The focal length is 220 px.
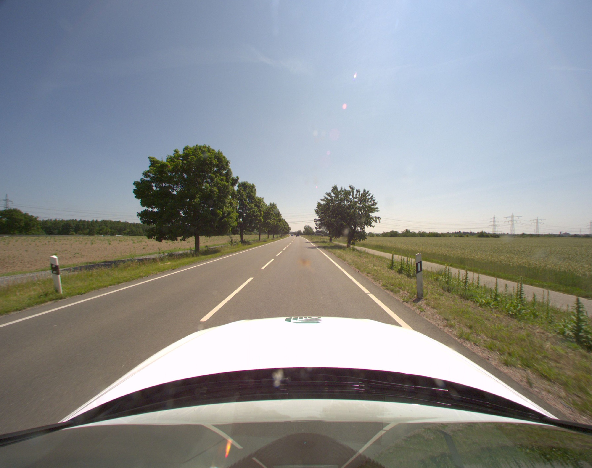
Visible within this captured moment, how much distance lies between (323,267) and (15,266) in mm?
22600

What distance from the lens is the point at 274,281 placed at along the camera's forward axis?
7089 mm

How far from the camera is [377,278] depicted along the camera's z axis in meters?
7.53

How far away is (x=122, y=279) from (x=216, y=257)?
760 cm

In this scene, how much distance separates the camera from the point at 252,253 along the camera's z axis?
17583 mm

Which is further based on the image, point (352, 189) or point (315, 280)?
point (352, 189)

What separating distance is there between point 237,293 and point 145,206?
51.5 ft

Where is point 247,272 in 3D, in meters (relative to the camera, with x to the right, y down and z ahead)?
(-2.14, 1.58, 8.99)

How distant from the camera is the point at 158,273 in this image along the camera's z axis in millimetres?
9167

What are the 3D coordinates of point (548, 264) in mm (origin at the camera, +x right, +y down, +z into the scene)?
(12600, 1618, 11248)

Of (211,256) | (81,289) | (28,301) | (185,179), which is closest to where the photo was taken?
(28,301)

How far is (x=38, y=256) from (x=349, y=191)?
111 feet

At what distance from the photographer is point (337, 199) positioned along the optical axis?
2533 centimetres

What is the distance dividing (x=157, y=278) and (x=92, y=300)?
8.97 feet

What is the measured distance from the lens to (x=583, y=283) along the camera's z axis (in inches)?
383

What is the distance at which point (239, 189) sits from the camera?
33451 mm

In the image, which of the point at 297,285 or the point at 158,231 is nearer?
the point at 297,285

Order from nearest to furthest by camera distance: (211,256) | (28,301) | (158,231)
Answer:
(28,301), (211,256), (158,231)

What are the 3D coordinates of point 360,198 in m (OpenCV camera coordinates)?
(7.07, -3.90, 25.91)

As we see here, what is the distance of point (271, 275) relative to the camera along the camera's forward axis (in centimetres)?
824

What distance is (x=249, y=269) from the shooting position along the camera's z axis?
32.0 ft

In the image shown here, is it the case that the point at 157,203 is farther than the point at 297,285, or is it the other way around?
the point at 157,203

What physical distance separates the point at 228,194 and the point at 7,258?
21.7m
